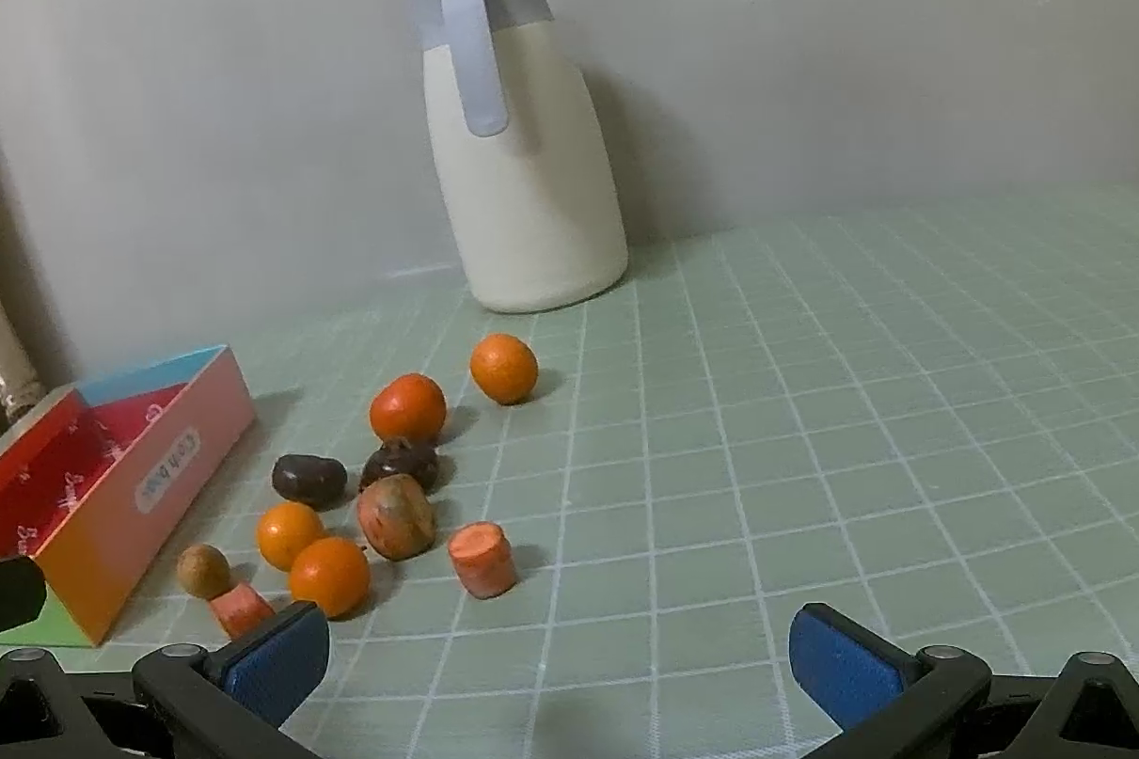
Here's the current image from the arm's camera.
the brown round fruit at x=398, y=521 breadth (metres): 0.031
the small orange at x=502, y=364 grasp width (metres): 0.039
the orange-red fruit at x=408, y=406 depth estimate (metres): 0.353
